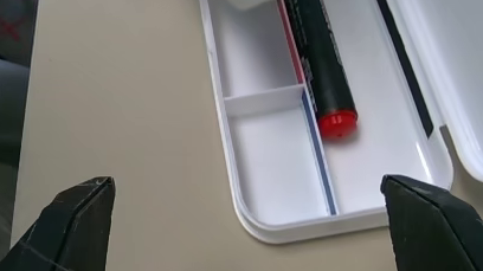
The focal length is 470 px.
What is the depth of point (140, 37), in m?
0.24
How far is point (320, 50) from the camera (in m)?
0.21
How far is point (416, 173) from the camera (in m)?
0.19
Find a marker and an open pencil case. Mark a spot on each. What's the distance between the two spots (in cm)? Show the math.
Marker: pixel (317, 49), depth: about 20.9 cm
Open pencil case: pixel (276, 161), depth: about 20.3 cm
Gap across the image: about 5.4 cm
Depth gap = 20.9 - 20.3 = 0.6 cm
Straight-line distance = sqrt(gap across the image^2 + depth gap^2) = sqrt(5.4^2 + 0.6^2) = 5.4 cm
